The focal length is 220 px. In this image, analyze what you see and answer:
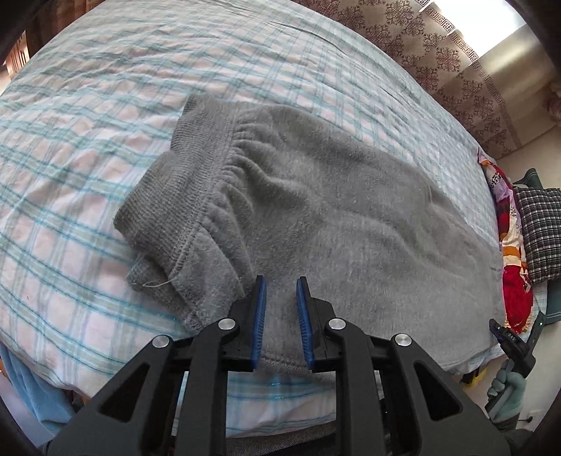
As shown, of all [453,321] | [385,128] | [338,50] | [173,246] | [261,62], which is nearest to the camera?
[173,246]

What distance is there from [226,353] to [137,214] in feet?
0.250

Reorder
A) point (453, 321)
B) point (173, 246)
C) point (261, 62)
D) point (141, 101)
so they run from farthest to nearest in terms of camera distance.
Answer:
1. point (261, 62)
2. point (453, 321)
3. point (141, 101)
4. point (173, 246)

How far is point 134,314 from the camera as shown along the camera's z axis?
3.74 inches

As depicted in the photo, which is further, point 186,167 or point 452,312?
point 452,312

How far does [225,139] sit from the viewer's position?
12.9 cm

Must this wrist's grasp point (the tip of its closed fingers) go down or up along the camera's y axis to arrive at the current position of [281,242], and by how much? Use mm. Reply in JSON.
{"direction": "up", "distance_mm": 28}

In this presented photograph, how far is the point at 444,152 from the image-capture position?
38.8cm

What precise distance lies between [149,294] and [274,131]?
13.7cm

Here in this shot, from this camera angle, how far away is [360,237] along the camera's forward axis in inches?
5.99

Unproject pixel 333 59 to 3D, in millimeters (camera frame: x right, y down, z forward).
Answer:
(108, -333, 311)

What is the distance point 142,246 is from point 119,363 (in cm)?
7.2

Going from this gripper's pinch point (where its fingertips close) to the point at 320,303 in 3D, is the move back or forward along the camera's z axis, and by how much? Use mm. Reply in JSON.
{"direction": "back", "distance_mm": 37}

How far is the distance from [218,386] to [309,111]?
266 millimetres

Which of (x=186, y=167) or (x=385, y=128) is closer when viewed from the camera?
(x=186, y=167)

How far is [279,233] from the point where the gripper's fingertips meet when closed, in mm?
33

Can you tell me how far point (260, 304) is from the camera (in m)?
0.092

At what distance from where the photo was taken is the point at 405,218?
17.5cm

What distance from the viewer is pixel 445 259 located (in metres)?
0.211

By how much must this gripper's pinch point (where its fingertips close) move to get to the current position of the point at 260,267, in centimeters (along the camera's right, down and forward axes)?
(-1.0, -1.3, -0.6)

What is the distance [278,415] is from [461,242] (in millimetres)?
328

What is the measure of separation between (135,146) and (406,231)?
24.5 cm

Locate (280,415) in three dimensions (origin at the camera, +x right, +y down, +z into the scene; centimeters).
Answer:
(0.2, 11.1, 9.4)

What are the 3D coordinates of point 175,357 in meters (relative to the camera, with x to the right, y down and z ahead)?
(-0.036, 0.045, 0.061)

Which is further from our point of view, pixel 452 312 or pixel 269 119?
pixel 452 312

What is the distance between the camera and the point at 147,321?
96 mm

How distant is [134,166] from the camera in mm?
129
